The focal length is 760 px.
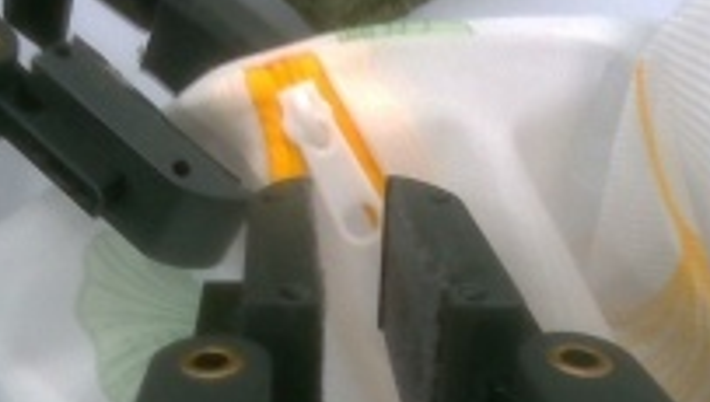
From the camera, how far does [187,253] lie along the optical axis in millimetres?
120

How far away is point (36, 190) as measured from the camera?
0.248 metres

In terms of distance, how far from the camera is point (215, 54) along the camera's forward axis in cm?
15.1

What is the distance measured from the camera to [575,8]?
23.2 centimetres

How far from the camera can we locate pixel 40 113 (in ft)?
0.410

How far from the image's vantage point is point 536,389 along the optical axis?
6.3 cm

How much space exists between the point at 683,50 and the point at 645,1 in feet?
0.405

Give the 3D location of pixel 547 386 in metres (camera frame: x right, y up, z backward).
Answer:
(0.015, -0.015, -0.063)

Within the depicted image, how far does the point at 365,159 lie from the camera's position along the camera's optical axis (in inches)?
3.91

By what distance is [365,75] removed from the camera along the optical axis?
0.099 m

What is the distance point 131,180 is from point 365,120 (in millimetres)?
45

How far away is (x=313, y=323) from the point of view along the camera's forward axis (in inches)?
2.83

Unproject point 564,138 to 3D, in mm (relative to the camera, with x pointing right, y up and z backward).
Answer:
(28, 8, -104)

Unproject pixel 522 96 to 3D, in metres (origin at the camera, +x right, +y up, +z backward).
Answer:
(0.022, 0.014, -0.103)
